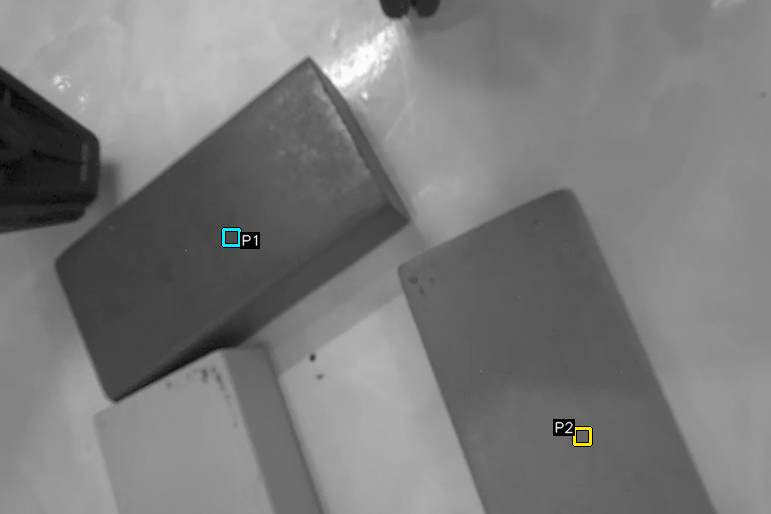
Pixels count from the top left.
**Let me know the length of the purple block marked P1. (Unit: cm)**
Best guess, 6.1 cm.

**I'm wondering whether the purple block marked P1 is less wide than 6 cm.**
Yes.

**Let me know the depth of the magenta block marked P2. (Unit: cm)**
Maybe 7.2 cm.

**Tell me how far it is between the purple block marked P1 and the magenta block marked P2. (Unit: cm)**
Looks like 6.3 cm.

